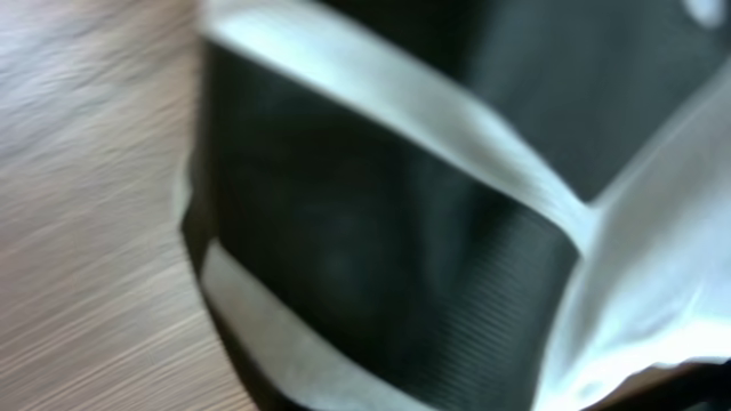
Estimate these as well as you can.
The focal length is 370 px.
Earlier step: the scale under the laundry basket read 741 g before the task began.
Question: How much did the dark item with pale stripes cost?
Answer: I can't tell its price from the photo.

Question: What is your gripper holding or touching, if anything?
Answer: Can't tell; the gripper isn't clearly visible

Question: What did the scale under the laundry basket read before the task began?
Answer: The scale read 741 g.

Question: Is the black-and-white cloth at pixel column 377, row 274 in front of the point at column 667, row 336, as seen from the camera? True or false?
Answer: True

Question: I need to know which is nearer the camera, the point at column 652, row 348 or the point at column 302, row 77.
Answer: point at column 302, row 77

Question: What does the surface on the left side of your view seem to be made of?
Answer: Wood, or a wood-look material

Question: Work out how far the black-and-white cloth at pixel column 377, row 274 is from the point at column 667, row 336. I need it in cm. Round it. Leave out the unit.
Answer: 20

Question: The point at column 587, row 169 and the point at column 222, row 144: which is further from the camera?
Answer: point at column 587, row 169

